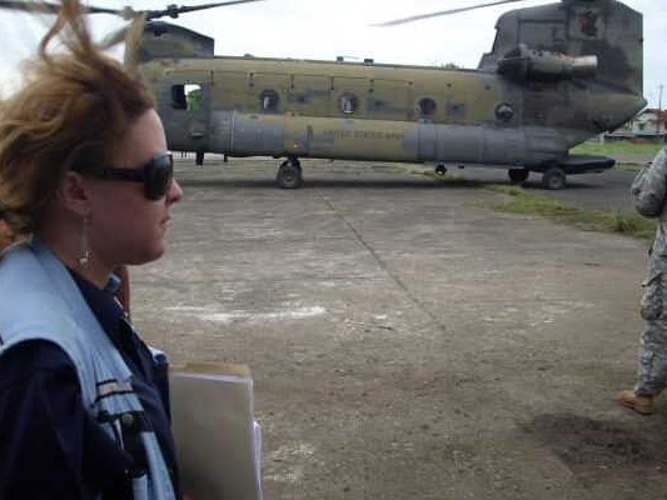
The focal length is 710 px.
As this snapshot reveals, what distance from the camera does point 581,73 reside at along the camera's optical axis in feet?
56.2

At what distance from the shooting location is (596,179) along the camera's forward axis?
21.2 meters

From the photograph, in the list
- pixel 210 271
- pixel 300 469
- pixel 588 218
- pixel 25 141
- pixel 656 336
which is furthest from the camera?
pixel 588 218

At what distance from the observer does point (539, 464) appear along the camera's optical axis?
3761 mm

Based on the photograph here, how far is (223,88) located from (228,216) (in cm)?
502

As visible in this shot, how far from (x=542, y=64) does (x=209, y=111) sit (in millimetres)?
7878

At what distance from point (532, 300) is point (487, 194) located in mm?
10019

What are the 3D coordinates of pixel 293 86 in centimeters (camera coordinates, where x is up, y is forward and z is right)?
(386, 1684, -95)

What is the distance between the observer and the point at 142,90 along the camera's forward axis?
142 centimetres

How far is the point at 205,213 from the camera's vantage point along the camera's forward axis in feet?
43.3

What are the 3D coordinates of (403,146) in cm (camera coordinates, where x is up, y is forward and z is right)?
(246, 1697, 167)

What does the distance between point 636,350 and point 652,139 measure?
72.0 m

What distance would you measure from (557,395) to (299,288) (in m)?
3.32

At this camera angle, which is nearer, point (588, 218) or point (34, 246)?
point (34, 246)

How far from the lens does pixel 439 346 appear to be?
5588mm

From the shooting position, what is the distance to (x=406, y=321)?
6220 mm

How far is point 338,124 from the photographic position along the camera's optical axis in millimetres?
16844

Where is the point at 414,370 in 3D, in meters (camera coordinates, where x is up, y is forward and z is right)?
(-0.86, 5.09, 0.58)

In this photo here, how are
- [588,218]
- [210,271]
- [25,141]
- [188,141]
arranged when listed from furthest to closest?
[188,141]
[588,218]
[210,271]
[25,141]

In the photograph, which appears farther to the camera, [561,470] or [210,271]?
[210,271]

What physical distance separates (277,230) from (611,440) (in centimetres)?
763

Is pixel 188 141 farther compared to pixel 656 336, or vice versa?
pixel 188 141

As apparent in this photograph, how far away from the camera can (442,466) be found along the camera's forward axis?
3716 mm
